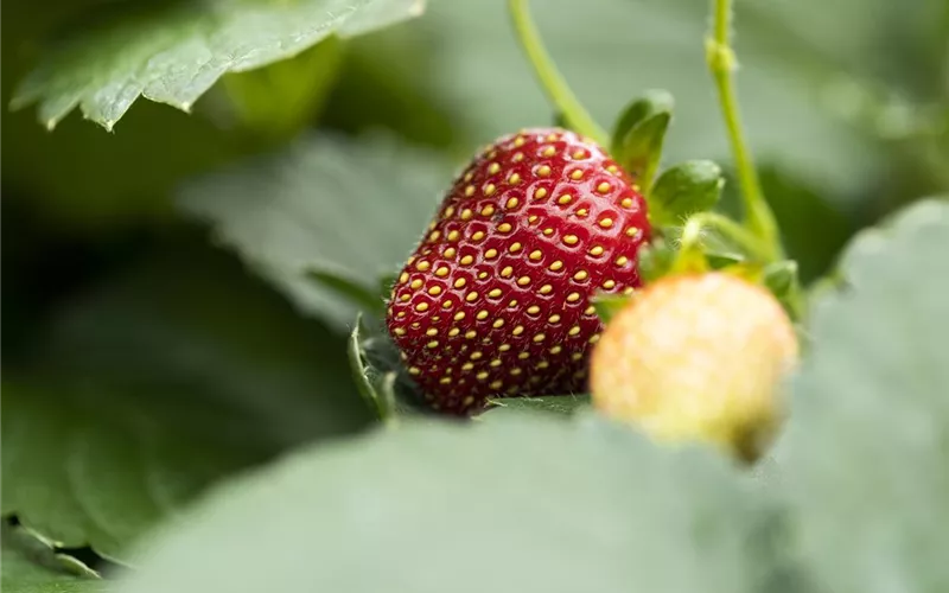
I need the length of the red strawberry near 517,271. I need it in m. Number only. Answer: 0.032
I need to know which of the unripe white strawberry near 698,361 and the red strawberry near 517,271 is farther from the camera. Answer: red strawberry
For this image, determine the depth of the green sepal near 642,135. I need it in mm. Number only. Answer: 197
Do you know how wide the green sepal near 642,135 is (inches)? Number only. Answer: 0.2
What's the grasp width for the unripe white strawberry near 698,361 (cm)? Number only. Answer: 1.8
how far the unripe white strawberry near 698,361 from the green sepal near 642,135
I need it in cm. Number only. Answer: 4.7
